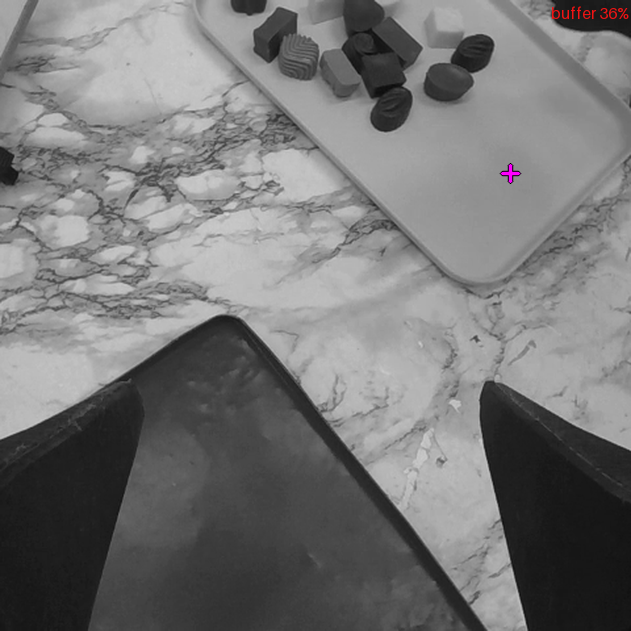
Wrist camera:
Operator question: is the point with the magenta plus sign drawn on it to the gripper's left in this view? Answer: no
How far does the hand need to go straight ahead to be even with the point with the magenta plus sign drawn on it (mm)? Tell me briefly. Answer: 271 millimeters from the fingertips.
